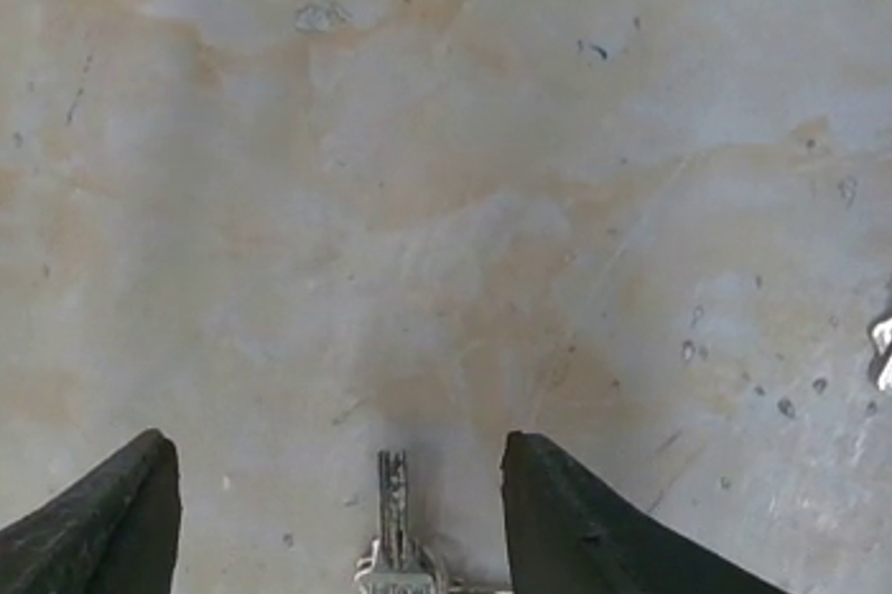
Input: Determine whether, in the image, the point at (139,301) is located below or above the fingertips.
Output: In the image, the point at (139,301) is above the fingertips.
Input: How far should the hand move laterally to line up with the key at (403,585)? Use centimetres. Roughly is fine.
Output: From here, 1 cm to the right.
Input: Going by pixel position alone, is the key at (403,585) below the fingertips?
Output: Yes.
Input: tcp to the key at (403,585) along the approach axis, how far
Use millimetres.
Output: I'd say 11 mm.
